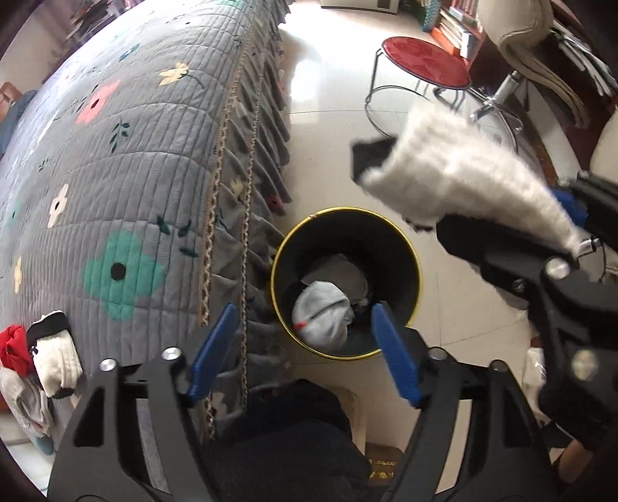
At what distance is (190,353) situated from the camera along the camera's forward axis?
0.247 ft

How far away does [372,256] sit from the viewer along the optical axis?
525 millimetres

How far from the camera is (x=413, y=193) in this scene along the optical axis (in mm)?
63

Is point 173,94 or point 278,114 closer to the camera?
point 173,94

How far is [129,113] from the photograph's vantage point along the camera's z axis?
18.8 centimetres

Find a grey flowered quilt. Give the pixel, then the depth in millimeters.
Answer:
[135, 155], 178 millimeters

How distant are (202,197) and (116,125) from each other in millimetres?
150

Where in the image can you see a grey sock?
(325, 313)

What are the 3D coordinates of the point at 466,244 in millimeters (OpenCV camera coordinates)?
(56, -1, 68)

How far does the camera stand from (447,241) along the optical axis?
0.076 metres

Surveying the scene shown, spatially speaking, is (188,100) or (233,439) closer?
(233,439)

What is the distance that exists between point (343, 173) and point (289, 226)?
0.226m

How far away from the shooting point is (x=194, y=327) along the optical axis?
7.28 inches

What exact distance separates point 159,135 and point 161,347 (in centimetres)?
19.9

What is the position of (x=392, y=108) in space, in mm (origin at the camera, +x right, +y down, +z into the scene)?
(332, -511, 730)

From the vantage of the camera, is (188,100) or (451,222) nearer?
(451,222)

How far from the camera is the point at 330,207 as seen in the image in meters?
0.652

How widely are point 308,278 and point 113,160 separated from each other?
0.479 m

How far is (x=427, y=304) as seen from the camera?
1.879 feet
